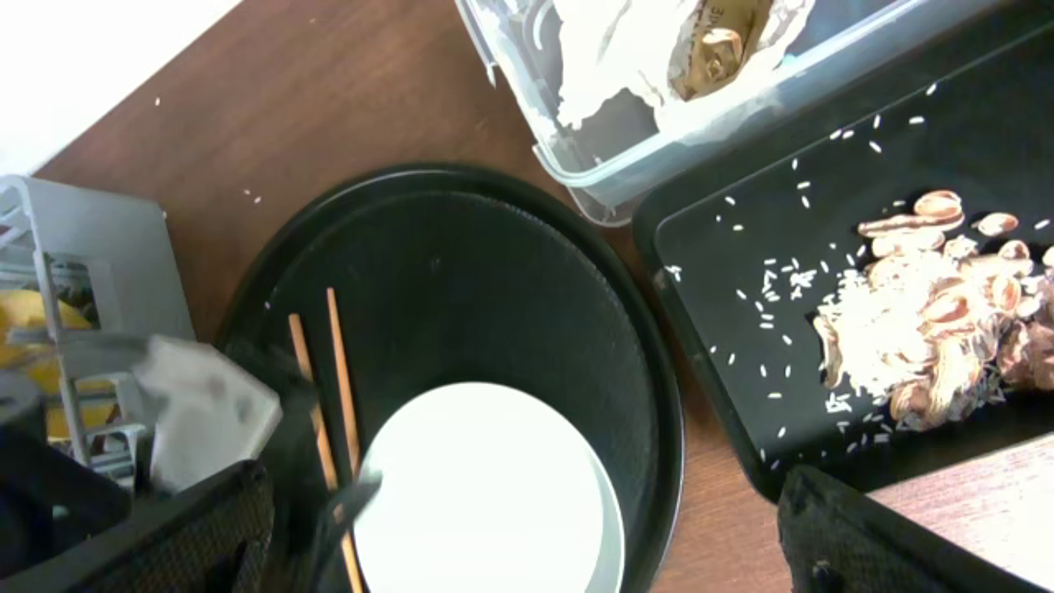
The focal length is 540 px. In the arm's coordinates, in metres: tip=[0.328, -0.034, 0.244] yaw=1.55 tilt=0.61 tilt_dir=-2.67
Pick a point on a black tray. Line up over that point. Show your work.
Black tray: at (488, 295)
Spot straight below the gripper: (650, 389)
Error right in the image ≈ -0.108 m
Error up in the image ≈ 0.061 m
Image right, in the arm's axes = (cos(yaw), sin(yaw)) = (cos(1.55), sin(1.55)) = (0.021, 1.000)
Image up, in the arm's axes = (-sin(yaw), cos(yaw)) = (-1.000, 0.021)
Move = error right * image right + error up * image up = -0.108 * (0.021, 1.000) + 0.061 * (-1.000, 0.021) = (-0.063, -0.107) m
Goal = tip + move = (0.328, -0.034) + (-0.063, -0.107) = (0.265, -0.141) m
Length of the move = sqrt((-0.063)^2 + (-0.107)^2) = 0.124 m
Lined up before the move (within 0.02 m)? 0.124 >= 0.02, so no
